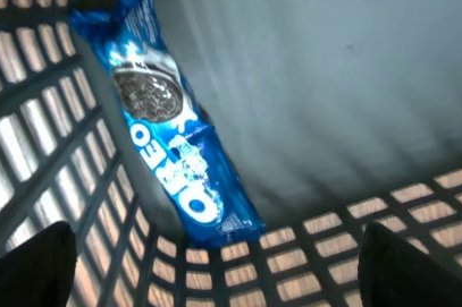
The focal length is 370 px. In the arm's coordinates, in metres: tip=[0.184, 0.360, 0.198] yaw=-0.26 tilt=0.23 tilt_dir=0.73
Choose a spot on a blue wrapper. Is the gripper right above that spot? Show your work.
Blue wrapper: at (174, 136)
Spot straight below the gripper: (183, 108)
Offset right in the image ≈ -0.005 m
Offset up in the image ≈ -0.019 m
Image right, in the arm's axes = (cos(yaw), sin(yaw)) = (cos(-0.26), sin(-0.26)) = (0.966, -0.257)
Image up, in the arm's axes = (-sin(yaw), cos(yaw)) = (0.257, 0.966)
Move = offset right × image right + offset up × image up = -0.005 × (0.966, -0.257) + (-0.019) × (0.257, 0.966) = (-0.010, -0.017) m
Target = tip + move = (0.184, 0.360) + (-0.010, -0.017) = (0.174, 0.343) m
Distance to move = √((-0.010)² + (-0.017)²) = 0.01972 m
Lined up (within 0.02 m)? 0.01972 < 0.02, so yes
